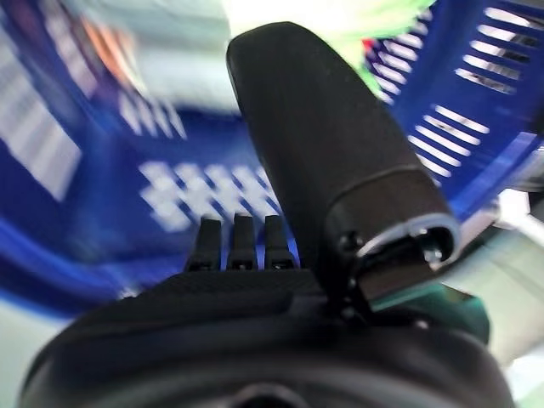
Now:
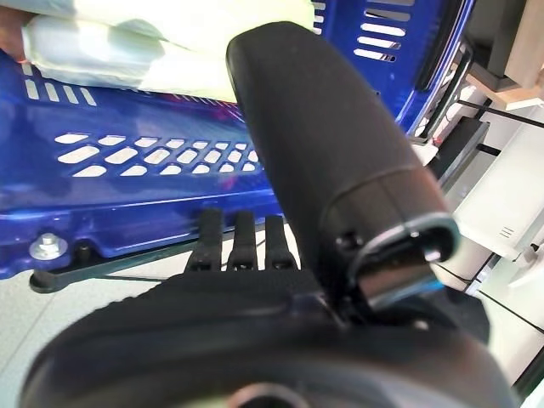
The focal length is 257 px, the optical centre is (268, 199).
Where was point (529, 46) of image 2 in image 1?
out of view
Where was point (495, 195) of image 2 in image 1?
out of view
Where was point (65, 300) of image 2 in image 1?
hidden
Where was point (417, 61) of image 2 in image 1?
[540, 97]
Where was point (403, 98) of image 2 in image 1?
[512, 138]
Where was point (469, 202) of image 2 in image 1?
out of view
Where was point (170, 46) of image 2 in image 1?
hidden
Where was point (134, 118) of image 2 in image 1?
[210, 151]
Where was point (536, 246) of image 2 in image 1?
out of view
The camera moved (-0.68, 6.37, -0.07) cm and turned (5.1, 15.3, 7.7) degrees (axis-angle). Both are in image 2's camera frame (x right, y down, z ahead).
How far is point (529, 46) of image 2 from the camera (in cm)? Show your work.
In image 1: out of view, so can't triangulate
Depth ≈ 30.7 cm
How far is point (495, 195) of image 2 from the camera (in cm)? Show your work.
In image 1: out of view, so can't triangulate
Depth ≈ 131.2 cm
